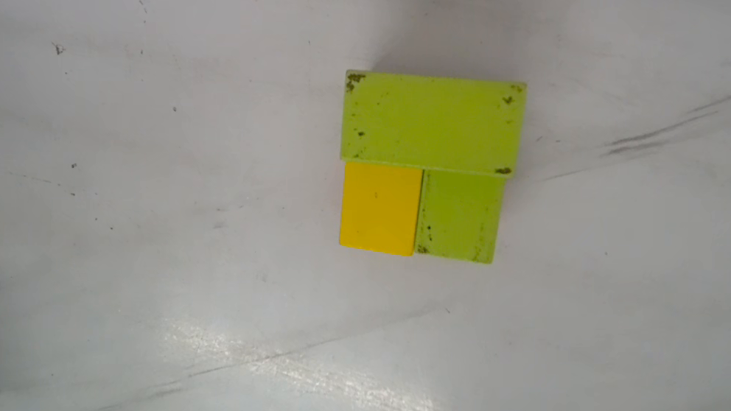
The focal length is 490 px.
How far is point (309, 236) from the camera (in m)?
0.23
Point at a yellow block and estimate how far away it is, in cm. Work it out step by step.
Pixel: (380, 190)
Edge pixels: (342, 205), (417, 212)
Size in pixels = sqrt((417 - 342)^2 + (212 - 205)^2) = 75 px
True size ≈ 2.9 cm
Depth = focal length * true size / size in pixels = 490 * 2.9 / 75 = 18.9 cm
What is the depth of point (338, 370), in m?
0.24
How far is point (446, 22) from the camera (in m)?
0.20
